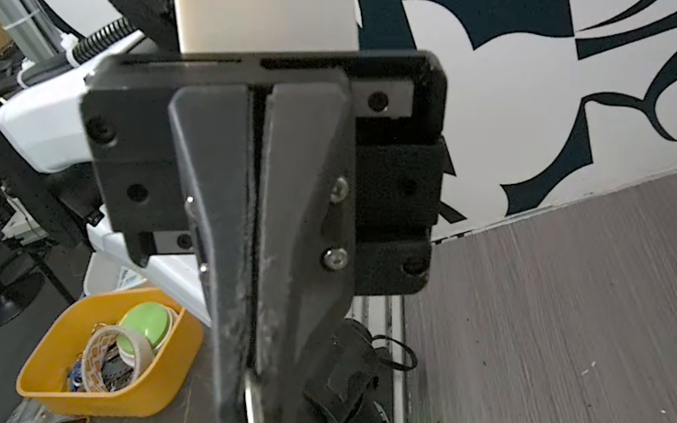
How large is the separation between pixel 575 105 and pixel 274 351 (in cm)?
66.6

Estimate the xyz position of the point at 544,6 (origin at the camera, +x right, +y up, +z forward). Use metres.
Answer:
(0.220, 0.203, 0.625)

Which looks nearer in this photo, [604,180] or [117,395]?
[117,395]

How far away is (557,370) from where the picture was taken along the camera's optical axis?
52.2cm

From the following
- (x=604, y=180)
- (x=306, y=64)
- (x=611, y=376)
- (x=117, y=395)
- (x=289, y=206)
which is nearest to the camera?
(x=289, y=206)

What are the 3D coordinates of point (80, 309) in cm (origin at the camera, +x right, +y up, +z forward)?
(-37.0, -13.4, 81.7)

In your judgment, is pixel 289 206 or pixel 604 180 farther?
pixel 604 180

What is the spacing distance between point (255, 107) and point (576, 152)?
2.172 feet

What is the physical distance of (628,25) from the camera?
2.073 ft

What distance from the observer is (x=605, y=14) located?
62.6 centimetres

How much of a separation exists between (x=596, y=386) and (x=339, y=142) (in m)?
0.454

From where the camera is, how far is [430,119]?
168mm

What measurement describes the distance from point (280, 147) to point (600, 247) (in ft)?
1.841

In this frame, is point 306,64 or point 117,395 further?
point 117,395

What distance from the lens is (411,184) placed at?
174 millimetres

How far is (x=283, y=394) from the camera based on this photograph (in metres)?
0.104

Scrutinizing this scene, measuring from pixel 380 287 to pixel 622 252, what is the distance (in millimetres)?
496

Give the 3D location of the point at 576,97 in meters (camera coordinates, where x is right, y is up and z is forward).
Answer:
(0.280, 0.123, 0.681)

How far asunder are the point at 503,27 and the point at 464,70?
0.060m

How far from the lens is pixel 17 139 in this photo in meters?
0.439

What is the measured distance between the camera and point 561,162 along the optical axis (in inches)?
28.76

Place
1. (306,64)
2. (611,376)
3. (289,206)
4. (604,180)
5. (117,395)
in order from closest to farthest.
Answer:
(289,206) → (306,64) → (611,376) → (117,395) → (604,180)

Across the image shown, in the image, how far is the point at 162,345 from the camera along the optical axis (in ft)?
2.356
